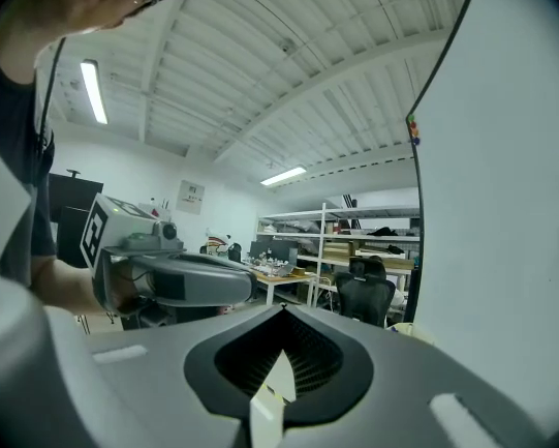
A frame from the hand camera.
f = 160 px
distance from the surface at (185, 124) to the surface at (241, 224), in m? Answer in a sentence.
The distance separating the surface at (185, 124) and the surface at (241, 224) is roughly 2.21m.
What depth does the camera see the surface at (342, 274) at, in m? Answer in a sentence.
From the lens, the surface at (342, 274) is about 1.25m away.
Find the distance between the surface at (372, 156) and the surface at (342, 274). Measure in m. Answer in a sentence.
The surface at (342, 274) lies at a distance from the surface at (372, 156) of about 2.01m.
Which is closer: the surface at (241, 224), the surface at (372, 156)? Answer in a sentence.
Looking at the surface at (241, 224) and the surface at (372, 156), what sits nearer the lens is the surface at (372, 156).
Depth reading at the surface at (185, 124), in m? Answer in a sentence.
From where the picture was taken, the surface at (185, 124) is about 2.09m away.
